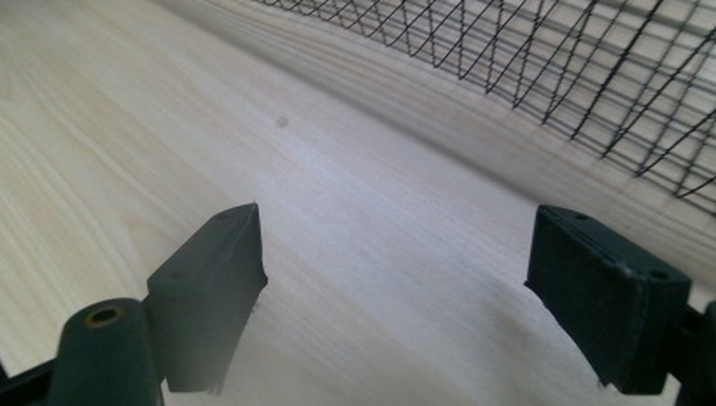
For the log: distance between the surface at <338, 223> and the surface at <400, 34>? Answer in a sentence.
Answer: The segment joining the surface at <338, 223> and the surface at <400, 34> has a length of 10.4 centimeters.
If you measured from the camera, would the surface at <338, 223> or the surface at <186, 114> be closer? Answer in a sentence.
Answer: Of the surface at <338, 223> and the surface at <186, 114>, the lower depth value goes to the surface at <338, 223>.
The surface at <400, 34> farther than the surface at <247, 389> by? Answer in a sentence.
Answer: Taking the surface at <247, 389> as the reference, the surface at <400, 34> is farther away by 5.6 centimeters.
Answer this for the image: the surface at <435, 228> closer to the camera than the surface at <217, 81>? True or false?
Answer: True
